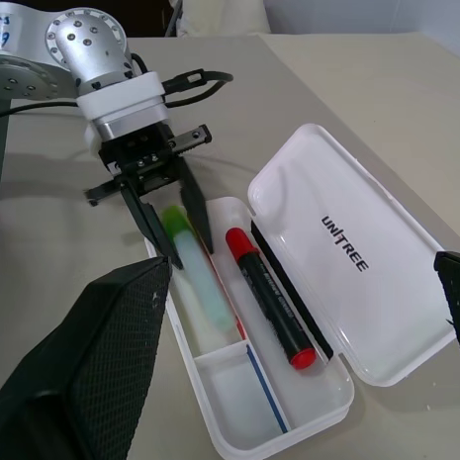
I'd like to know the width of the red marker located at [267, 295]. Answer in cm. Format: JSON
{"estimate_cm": 1.7}
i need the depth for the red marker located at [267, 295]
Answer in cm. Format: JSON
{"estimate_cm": 27.4}
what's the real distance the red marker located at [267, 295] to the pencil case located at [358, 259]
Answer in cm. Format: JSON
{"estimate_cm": 6.7}
